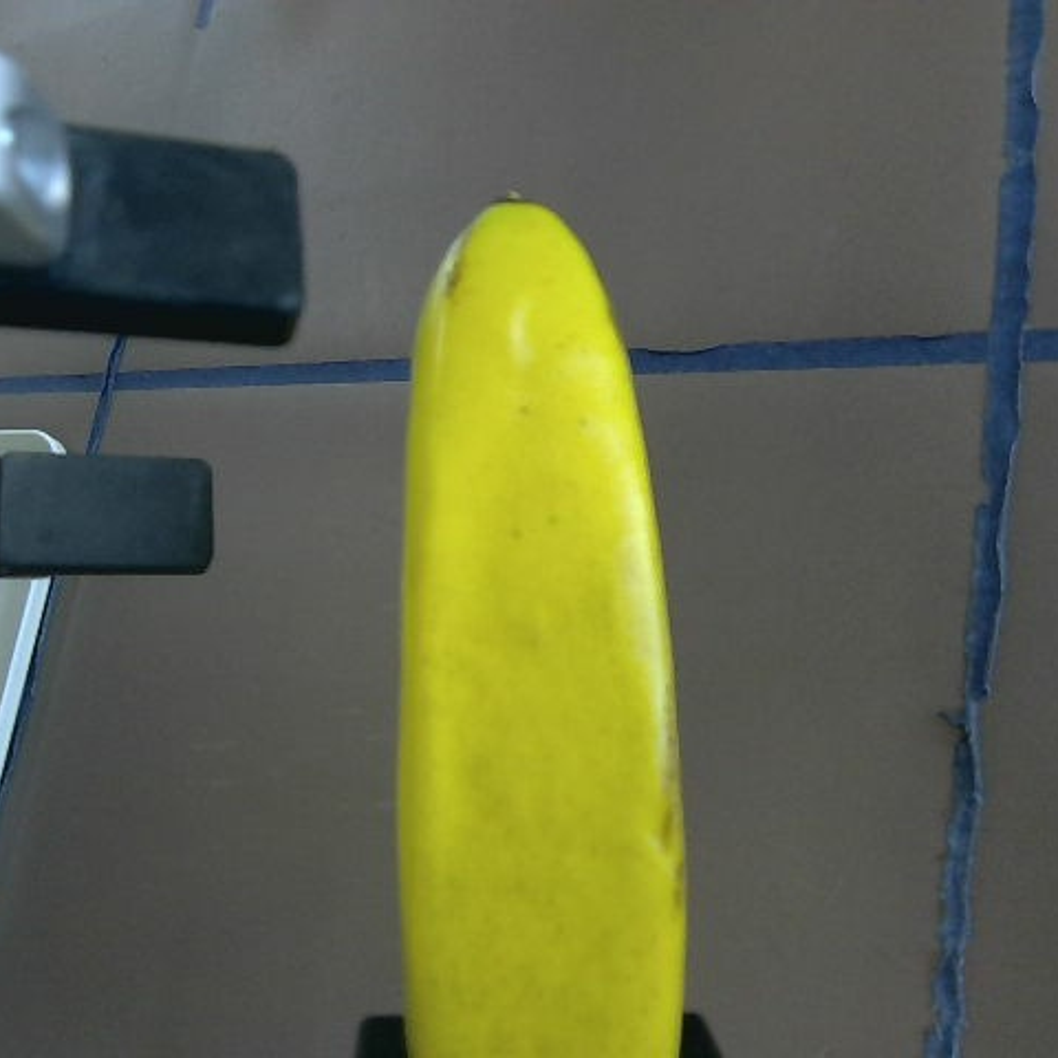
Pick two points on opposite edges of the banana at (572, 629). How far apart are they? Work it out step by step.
True span ≈ 2.9 cm
Opposite edges: (404, 629), (668, 629)
Span in pixels = 668 - 404 = 264 px
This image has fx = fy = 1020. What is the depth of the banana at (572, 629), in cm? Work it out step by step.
Depth = focal length × true span / span in pixels = 1020 × 2.9 / 264 = 11.2 cm
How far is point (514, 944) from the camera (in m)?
0.104
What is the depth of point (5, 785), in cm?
48.3
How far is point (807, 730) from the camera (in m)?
0.302
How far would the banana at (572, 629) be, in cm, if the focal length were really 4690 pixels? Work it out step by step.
Depth = focal length × true span / span in pixels = 4690 × 2.9 / 264 = 51.5 cm
